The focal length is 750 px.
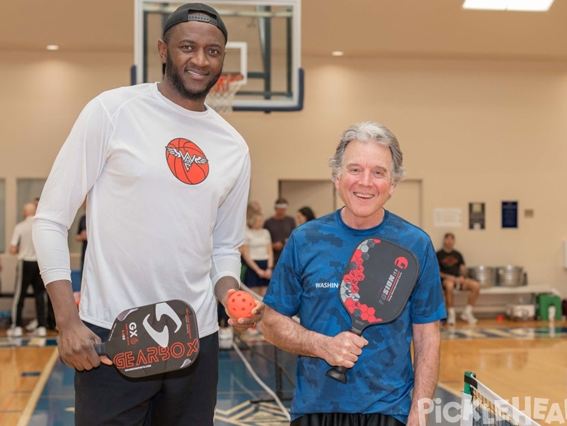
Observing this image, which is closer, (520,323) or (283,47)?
(283,47)

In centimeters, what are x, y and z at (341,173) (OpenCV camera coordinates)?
(20, -14, 262)

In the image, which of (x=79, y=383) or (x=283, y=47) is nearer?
(x=79, y=383)

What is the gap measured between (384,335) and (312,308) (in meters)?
0.26

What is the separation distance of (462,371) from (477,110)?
25.2 feet

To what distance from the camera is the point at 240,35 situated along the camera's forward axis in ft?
27.5

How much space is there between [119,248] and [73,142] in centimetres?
36

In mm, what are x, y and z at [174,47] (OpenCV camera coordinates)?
(-356, -541, 2435)

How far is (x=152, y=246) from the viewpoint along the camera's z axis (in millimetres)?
2372

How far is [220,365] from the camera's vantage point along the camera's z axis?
941cm

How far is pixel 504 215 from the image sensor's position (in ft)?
50.2

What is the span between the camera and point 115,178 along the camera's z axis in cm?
237

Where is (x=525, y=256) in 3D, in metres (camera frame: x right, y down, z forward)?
(4.94, 0.90, 15.35)

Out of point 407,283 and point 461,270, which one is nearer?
point 407,283

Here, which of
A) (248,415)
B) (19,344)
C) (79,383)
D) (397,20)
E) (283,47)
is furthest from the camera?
(397,20)

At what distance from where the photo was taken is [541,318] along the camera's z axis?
14737mm

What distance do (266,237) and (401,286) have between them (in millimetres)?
9611

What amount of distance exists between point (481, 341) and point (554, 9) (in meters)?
6.17

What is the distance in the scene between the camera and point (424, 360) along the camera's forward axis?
2559 millimetres

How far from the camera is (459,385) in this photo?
322 inches

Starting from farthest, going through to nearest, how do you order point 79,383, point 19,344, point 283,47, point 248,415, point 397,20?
point 397,20 > point 19,344 > point 283,47 > point 248,415 > point 79,383

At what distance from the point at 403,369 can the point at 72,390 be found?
6.18 meters

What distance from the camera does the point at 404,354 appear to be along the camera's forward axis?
257 centimetres
